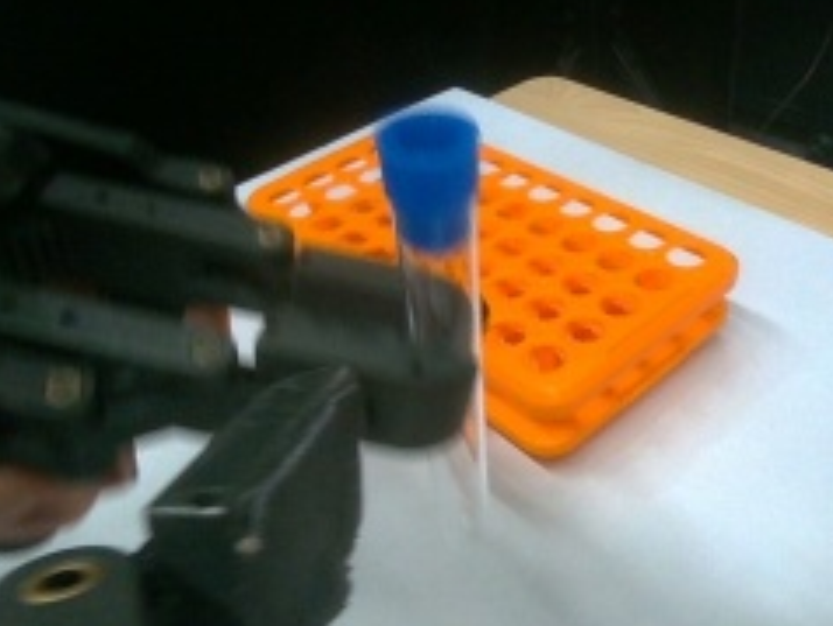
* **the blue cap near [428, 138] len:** 2 cm
